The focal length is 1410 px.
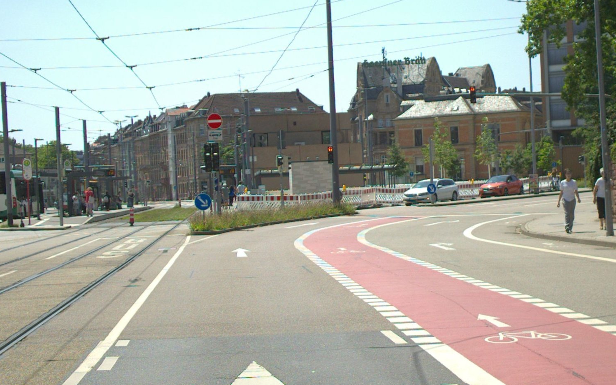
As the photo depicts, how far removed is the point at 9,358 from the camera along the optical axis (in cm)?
1303

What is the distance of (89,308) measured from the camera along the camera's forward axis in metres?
18.6

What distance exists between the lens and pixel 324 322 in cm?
1559

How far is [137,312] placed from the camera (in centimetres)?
1761

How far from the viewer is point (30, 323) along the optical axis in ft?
54.4

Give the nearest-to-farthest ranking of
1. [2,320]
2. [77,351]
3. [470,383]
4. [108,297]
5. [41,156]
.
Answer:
[470,383] < [77,351] < [2,320] < [108,297] < [41,156]

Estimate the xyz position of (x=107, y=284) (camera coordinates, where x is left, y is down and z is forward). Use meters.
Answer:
(3.30, 1.51, 23.33)

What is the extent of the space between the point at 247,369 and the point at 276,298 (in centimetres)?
755

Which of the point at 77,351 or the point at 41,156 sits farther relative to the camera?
the point at 41,156

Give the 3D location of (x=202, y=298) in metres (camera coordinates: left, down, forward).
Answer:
(1.48, 1.47, 19.71)

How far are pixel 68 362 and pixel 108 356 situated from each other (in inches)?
18.1

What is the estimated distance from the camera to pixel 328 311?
664 inches

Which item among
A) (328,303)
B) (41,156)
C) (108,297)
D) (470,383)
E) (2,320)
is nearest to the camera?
(470,383)

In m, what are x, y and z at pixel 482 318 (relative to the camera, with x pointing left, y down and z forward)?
(-1.94, 1.38, 15.55)

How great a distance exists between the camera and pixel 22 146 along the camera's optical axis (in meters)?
70.6

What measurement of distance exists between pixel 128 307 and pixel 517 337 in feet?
21.4

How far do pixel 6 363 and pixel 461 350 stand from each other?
160 inches

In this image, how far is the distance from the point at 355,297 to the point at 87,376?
780 centimetres

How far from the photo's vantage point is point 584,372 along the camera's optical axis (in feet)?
35.4

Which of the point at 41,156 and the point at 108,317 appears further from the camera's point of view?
the point at 41,156

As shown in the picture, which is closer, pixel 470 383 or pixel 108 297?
pixel 470 383

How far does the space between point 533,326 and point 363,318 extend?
2.45 metres

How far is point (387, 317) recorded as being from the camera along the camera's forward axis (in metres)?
16.0
